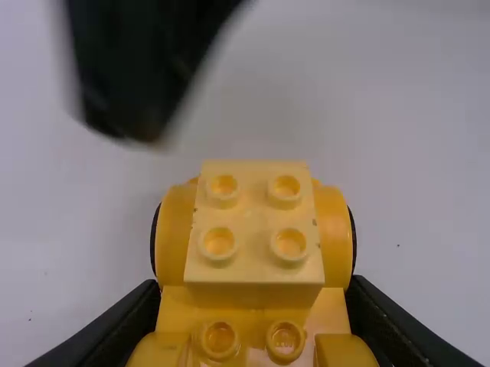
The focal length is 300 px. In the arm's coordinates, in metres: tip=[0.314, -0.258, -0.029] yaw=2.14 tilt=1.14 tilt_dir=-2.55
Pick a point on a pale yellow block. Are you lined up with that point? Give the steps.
Pale yellow block: pixel (253, 230)
Spot straight below the gripper: (253, 294)
Offset right in the image ≈ 0.002 m
Offset up in the image ≈ 0.003 m
Image right, in the arm's axes = (cos(yaw), sin(yaw)) = (cos(2.14), sin(2.14)) = (-0.539, 0.842)
Image up, in the arm's axes = (-sin(yaw), cos(yaw)) = (-0.842, -0.539)
Move = offset right * image right + offset up * image up = 0.002 * (-0.539, 0.842) + 0.003 * (-0.842, -0.539) = (-0.004, 0.000) m
Target = tip + move = (0.314, -0.258) + (-0.004, 0.000) = (0.310, -0.258) m
Distance to move = sqrt((-0.004)^2 + 0.000^2) = 0.004 m
Lined up (within 0.02 m)? 0.004 < 0.02, so yes
